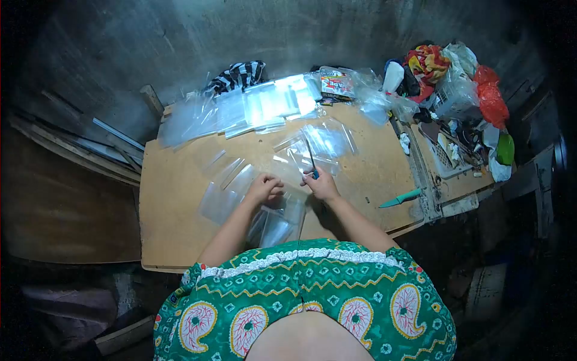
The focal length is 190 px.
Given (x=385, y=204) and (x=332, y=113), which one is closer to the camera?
(x=385, y=204)

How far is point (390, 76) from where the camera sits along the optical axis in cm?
57.3

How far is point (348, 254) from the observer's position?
0.242 metres

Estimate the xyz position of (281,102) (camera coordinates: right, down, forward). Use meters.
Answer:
(-0.006, -0.273, 0.614)

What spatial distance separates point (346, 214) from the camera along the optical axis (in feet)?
1.309

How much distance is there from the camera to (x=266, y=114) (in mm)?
619

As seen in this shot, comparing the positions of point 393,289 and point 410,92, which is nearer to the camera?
point 393,289

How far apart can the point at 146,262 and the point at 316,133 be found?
748 mm

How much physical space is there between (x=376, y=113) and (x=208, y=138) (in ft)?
2.133

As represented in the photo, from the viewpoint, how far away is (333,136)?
0.602m

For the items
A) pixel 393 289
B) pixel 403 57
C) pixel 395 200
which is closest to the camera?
pixel 393 289

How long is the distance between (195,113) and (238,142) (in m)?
0.246

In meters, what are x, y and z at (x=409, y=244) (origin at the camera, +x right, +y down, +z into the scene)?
(1.028, 0.518, 1.178)

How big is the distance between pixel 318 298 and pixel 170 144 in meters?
0.700

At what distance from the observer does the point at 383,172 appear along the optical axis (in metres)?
0.562

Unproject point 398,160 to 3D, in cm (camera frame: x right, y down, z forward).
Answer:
(42.3, -7.1, 57.7)

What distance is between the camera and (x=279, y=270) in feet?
0.773

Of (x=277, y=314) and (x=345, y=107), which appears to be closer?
(x=277, y=314)

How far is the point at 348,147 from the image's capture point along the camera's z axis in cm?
59.0

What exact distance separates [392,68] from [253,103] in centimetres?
59.4

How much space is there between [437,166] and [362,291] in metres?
0.638

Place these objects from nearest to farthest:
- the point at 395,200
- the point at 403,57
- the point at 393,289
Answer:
the point at 393,289
the point at 395,200
the point at 403,57

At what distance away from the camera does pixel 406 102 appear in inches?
22.92
